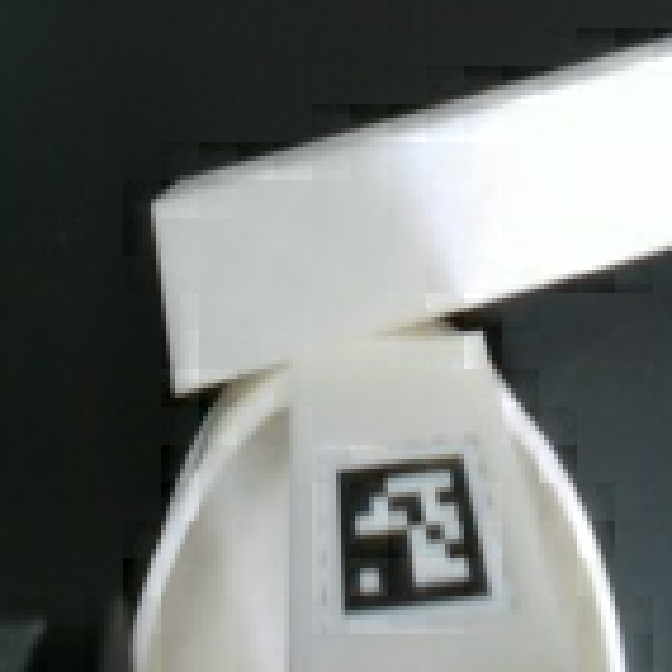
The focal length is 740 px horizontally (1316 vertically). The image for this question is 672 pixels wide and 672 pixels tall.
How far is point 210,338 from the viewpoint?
13.6cm

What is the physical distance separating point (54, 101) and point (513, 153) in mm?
96

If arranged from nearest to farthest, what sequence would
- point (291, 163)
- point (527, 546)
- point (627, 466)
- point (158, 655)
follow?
point (527, 546)
point (291, 163)
point (158, 655)
point (627, 466)

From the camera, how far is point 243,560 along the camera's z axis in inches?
6.44

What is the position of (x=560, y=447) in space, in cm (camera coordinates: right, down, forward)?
(5.3, 1.5, 17.5)

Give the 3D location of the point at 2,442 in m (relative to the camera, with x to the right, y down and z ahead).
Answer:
(-0.073, 0.013, 0.167)

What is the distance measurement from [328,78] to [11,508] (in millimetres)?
88

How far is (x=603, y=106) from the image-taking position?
0.445 feet

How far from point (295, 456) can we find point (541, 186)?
5.5 centimetres

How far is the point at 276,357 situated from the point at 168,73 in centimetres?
4.8

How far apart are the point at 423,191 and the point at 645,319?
0.069 metres

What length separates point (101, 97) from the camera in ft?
0.524

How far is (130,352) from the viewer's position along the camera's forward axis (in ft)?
0.546

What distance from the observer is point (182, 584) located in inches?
6.24

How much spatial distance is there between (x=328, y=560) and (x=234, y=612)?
6.6 cm

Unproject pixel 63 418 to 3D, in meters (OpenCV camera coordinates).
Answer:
(-0.060, 0.010, 0.167)

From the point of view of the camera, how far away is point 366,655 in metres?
0.093

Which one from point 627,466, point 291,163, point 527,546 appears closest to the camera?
point 527,546

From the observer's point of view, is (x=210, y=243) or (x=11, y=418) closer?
(x=210, y=243)

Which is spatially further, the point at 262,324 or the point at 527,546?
the point at 262,324

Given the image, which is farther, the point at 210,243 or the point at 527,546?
the point at 210,243

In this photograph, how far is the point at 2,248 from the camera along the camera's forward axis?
162 millimetres

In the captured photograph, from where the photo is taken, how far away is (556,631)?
0.094 meters
